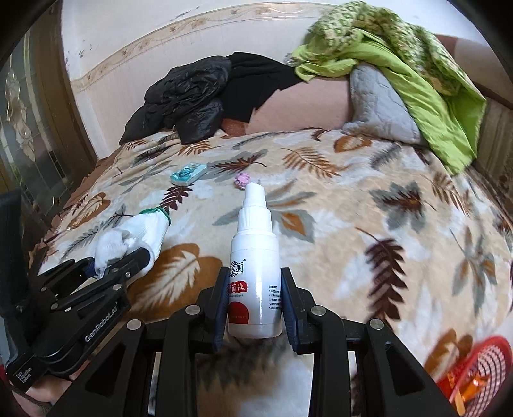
If the gripper drifted off the glove and ended up over the white spray bottle at x=255, y=257, which way did it drift, left or right?
Right.
Applying a synthetic depth-of-field filter focused right near the lens, which would lose more detail, the glove or the teal packet at x=188, y=173?
The teal packet.
To get the glove out of the picture by the shortest sideways route, do I slide it left or right?
Left.
Scanning this photo from top to bottom, which do you reach first, the teal packet at x=188, y=173 or the white spray bottle at x=255, y=257?
The teal packet.
If the gripper ignored the item closer to the image's top edge, which of the white spray bottle at x=255, y=257 or the teal packet at x=188, y=173 would it pick?
The white spray bottle.
If the true camera distance of the glove were mistakenly recorded as the distance of the white spray bottle at x=255, y=257, would the recorded value for the white spray bottle at x=255, y=257 be too low or too high?
Too high.
